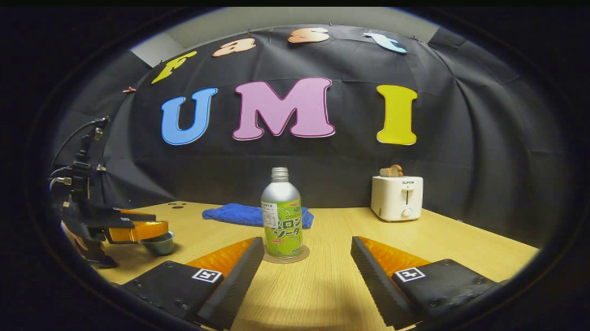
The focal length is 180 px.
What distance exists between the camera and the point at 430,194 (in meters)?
0.54

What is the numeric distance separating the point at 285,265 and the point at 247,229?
0.702ft

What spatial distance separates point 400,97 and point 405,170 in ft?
1.07

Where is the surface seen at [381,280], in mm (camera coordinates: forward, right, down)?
(66, 47, 72)

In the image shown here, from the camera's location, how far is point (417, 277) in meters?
0.05

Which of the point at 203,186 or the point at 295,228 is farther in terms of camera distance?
the point at 203,186

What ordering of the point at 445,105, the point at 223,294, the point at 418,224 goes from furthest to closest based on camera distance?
1. the point at 445,105
2. the point at 418,224
3. the point at 223,294

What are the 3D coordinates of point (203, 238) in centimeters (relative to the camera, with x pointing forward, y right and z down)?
(34.3, -22.8, 19.5)

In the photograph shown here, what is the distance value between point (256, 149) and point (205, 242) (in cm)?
40.6

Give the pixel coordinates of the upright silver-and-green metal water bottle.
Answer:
(282, 216)

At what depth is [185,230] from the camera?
1.249 ft

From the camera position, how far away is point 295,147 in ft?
1.99

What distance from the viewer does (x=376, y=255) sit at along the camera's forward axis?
0.10 metres

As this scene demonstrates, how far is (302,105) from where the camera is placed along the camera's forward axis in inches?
22.95

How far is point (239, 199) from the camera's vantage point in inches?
26.04

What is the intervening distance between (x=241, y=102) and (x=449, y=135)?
0.87m

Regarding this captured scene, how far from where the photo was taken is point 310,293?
16.6cm

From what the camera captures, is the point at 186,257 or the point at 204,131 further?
the point at 204,131
